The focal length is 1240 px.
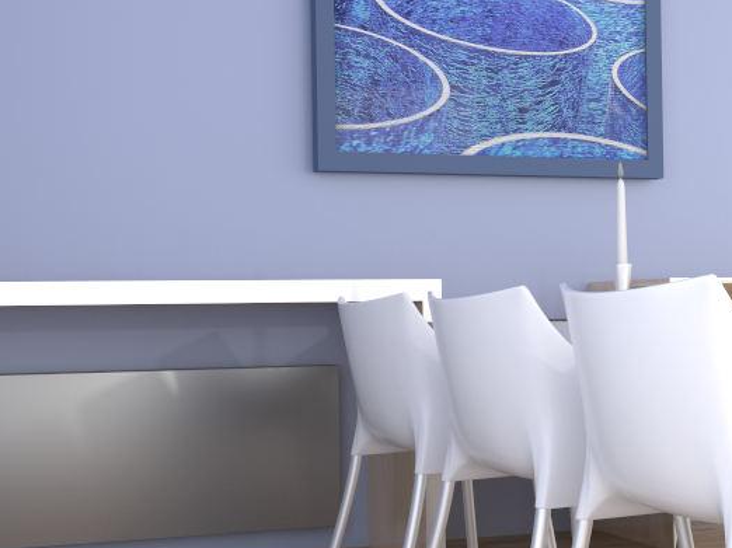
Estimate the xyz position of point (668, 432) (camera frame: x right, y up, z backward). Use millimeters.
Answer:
(469, -247, -1959)

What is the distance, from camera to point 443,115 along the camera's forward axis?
13.3 feet

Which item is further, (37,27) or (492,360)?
(37,27)

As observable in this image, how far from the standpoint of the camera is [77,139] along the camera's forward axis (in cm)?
368

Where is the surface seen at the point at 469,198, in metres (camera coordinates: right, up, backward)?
(0.34, 0.25, -4.14)

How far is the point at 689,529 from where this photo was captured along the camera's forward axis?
2514 mm

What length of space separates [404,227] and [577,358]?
75.1 inches

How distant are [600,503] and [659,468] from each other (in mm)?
269

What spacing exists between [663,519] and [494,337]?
1702 millimetres

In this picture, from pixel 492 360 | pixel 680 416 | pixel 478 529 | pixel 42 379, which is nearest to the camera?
pixel 680 416

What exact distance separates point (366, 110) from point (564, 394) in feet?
5.73

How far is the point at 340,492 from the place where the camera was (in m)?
3.86

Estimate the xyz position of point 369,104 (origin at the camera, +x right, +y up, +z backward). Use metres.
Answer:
(0.01, 0.53, -3.95)

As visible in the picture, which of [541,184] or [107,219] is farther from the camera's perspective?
[541,184]

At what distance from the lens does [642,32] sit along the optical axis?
171 inches

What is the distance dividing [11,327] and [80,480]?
0.49 m

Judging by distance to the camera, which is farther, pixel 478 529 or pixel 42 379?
pixel 478 529

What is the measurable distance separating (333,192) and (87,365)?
949mm

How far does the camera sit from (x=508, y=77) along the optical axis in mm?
4136

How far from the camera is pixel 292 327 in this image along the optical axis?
3.90m

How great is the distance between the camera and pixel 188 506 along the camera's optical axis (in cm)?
368

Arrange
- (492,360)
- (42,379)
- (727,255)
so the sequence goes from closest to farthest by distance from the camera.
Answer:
1. (492,360)
2. (42,379)
3. (727,255)

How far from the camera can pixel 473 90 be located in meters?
4.09
